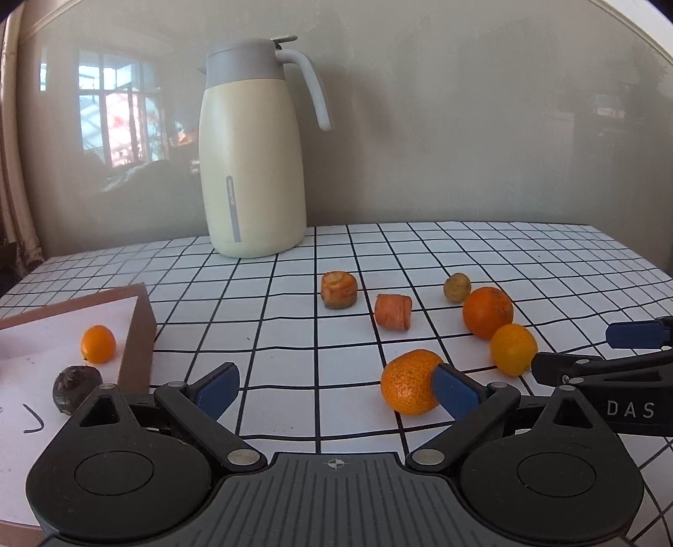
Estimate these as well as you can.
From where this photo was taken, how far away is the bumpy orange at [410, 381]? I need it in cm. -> 16.6 cm
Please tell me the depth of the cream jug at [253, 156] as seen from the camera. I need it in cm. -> 32.9 cm
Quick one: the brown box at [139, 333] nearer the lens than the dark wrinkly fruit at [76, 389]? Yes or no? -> no
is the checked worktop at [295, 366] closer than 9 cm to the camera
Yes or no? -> no
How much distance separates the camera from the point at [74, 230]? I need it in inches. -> 19.0 in
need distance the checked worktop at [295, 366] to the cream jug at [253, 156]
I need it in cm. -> 24.3 cm
